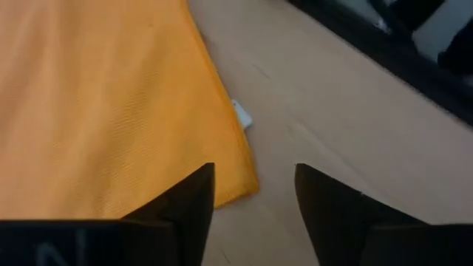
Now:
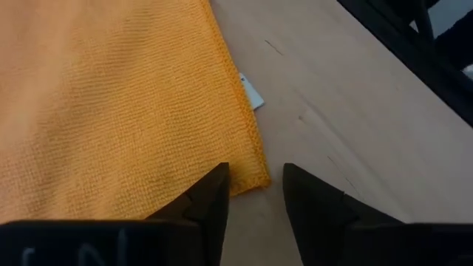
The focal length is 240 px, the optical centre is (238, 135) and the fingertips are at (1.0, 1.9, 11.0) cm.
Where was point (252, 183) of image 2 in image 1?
[244, 193]
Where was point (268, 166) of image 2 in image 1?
[258, 176]
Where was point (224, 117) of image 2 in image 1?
[219, 136]
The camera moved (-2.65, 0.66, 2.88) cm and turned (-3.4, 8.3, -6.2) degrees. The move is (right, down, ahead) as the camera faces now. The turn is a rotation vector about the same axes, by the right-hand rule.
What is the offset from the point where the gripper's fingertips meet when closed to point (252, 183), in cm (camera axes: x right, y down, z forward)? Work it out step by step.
In image 1: (244, 193)
Lens distortion: small
Without the rotation = (244, 193) rotated by (3.4, -8.3, 6.2) degrees = (204, 177)
Parallax in x = 204 − 252 = -48 px
Pixels from centre = 204 − 238 = -34 px
Depth = (focal length × move right − pixels from centre × move ahead) / parallax = (240 × (-2.65) − (-34) × 2.88) / (-48) = (-636 − (-97.92)) / (-48) = -538.08 / (-48) = 11.2 cm
Right of the camera = (x − centre x) × depth / focal length = (252 − 238) × 11.2 / 240 = 0.7 cm
Down from the camera = (y − centre y) × depth / focal length = (183 − 135) × 11.2 / 240 = 2.2 cm
From the fingertips = (right, down, depth) − fingertips = (0.7, 2.2, 11.2) − (1.0, 1.9, 11.0) = (-0.3, 0.3, 0.2) cm
Is that point where the fingertips would close? yes
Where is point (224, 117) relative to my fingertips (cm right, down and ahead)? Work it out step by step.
In image 1: (219, 136)
Lens distortion: small
Without the rotation = (219, 136) rotated by (3.4, -8.3, 6.2) degrees = (184, 118)
Parallax in x = 184 − 224 = -40 px
Pixels from centre = 184 − 238 = -54 px
Depth = (focal length × move right − pixels from centre × move ahead) / parallax = (240 × (-2.65) − (-54) × 2.88) / (-40) = (-636 − (-155.52)) / (-40) = -480.48 / (-40) = 12.0 cm
Right of the camera = (x − centre x) × depth / focal length = (224 − 238) × 12.0 / 240 = -0.7 cm
Down from the camera = (y − centre y) × depth / focal length = (117 − 135) × 12.0 / 240 = -0.9 cm
From the fingertips = (right, down, depth) − fingertips = (-0.7, -0.9, 12.0) − (1.0, 1.9, 11.0) = (-1.7, -2.8, 1.0) cm
Is that point where the fingertips would close? no
